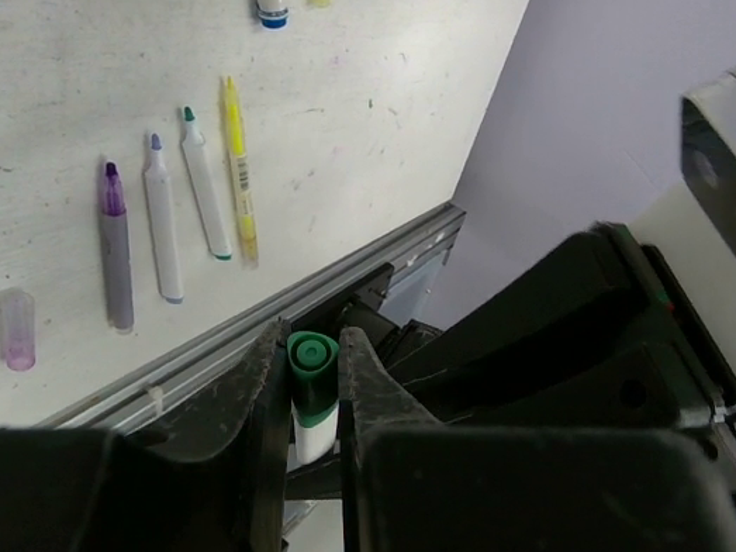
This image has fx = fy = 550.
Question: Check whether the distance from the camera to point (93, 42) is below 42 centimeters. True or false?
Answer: True.

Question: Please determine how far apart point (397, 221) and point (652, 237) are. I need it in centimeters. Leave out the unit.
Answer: 43.7

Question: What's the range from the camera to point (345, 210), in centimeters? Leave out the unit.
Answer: 47.9

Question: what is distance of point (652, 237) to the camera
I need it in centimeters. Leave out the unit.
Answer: 16.7

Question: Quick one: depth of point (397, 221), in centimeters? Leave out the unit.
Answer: 59.8

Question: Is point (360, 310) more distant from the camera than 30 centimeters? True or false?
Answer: True.

